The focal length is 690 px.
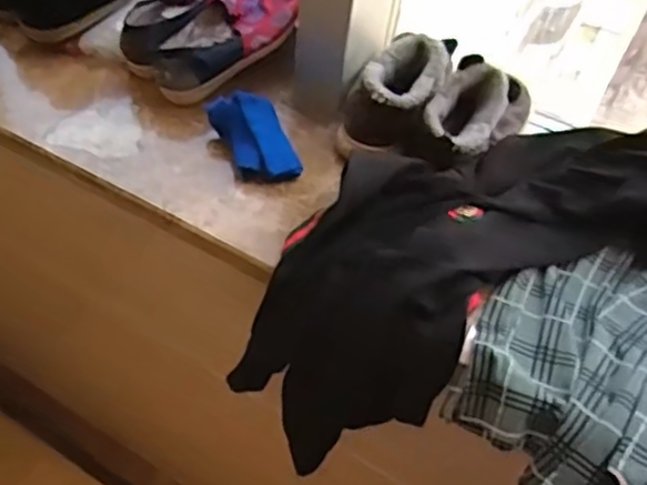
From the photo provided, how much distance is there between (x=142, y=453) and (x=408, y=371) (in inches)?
51.21

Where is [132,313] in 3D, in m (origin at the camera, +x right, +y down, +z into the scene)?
(-0.502, 0.187, 1.774)

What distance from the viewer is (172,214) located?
76.1cm

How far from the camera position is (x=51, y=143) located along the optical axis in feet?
2.791

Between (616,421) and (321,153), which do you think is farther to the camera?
(321,153)

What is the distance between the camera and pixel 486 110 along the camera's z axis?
798 mm

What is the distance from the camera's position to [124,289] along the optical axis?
176.4 centimetres

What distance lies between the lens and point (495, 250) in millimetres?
729

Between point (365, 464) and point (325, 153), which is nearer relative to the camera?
point (325, 153)

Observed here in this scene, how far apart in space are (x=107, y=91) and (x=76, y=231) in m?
0.836

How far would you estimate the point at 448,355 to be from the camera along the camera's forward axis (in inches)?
25.85

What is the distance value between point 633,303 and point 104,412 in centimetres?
142.8

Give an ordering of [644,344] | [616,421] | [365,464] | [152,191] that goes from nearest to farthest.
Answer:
[616,421] < [644,344] < [152,191] < [365,464]

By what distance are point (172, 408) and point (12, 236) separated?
23.86 inches

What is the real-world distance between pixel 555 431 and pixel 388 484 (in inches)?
46.87

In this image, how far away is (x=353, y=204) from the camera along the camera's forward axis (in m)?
0.707

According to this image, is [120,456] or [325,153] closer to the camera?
[325,153]

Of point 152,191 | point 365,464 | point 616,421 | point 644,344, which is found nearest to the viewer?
point 616,421

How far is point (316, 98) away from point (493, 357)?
398 millimetres

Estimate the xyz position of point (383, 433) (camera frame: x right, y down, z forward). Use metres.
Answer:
(0.149, 0.480, 1.753)

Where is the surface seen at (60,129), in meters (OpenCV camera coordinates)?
(-0.342, -0.148, 0.873)

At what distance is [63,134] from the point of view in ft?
2.819

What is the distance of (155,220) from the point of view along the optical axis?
30.58 inches
